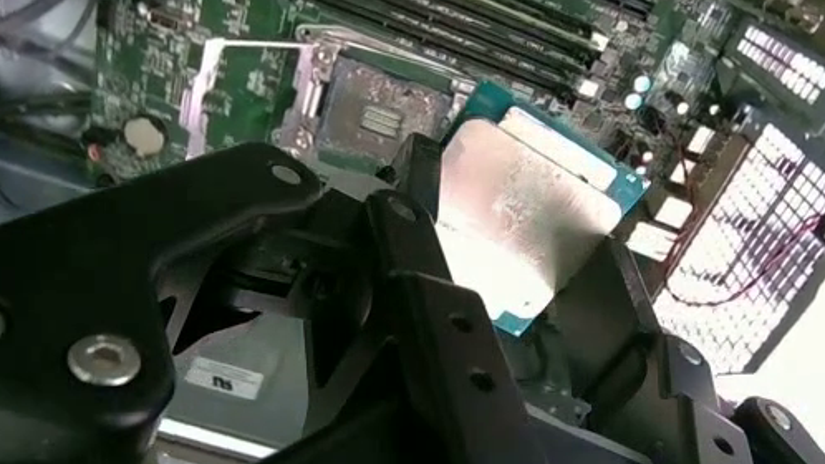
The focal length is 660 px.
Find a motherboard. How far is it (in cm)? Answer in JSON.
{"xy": [320, 14], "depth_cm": 30.9}
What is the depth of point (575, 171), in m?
0.149
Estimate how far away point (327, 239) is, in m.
0.107
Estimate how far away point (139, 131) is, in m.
0.337
